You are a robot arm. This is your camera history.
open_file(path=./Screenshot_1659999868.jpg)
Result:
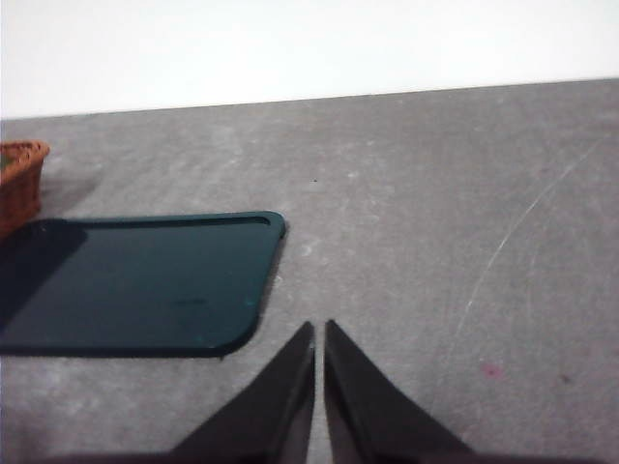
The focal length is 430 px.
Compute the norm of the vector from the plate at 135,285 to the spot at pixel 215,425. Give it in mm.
294 mm.
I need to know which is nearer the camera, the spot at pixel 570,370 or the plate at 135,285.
The spot at pixel 570,370.
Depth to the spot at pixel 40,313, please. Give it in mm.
324 mm.
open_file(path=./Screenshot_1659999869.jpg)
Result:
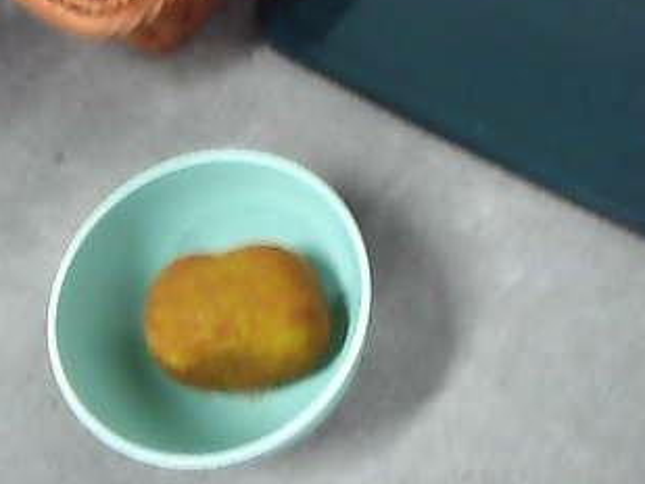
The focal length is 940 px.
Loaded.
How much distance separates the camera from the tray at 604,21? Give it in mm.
404 mm.
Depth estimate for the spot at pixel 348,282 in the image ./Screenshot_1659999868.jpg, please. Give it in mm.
320 mm.
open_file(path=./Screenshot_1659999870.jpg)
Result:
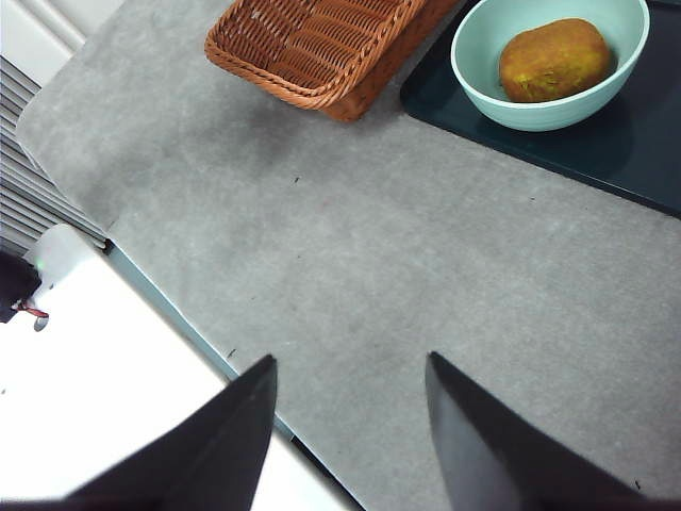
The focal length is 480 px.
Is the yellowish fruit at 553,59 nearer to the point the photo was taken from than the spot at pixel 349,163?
Yes.
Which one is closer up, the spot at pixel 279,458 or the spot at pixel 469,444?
The spot at pixel 469,444.
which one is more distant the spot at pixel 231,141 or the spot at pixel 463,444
The spot at pixel 231,141.
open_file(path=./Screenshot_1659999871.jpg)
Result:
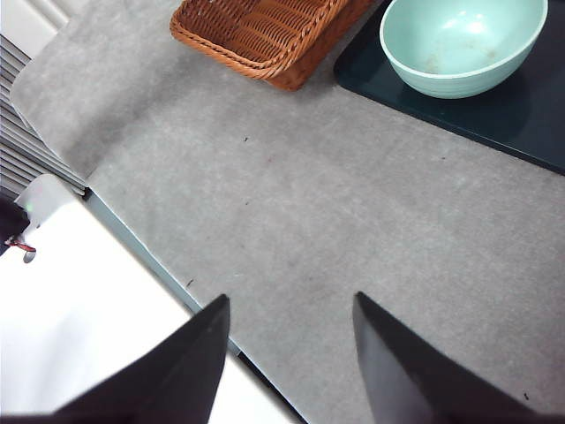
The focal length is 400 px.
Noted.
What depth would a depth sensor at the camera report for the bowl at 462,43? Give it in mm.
364 mm.
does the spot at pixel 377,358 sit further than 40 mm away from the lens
Yes.
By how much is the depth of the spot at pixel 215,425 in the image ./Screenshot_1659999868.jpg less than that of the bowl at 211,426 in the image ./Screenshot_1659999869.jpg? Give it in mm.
283 mm.
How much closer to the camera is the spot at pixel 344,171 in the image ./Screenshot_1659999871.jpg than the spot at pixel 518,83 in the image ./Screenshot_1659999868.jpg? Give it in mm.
297 mm.
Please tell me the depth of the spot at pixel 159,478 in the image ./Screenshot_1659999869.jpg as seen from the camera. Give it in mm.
364 mm.
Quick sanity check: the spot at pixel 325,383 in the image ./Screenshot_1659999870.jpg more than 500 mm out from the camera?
No.
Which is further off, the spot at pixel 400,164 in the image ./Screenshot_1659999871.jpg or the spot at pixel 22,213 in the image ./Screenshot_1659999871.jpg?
The spot at pixel 22,213 in the image ./Screenshot_1659999871.jpg.
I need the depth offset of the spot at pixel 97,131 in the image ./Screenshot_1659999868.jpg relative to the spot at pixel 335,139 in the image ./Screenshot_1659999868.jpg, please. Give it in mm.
125 mm.
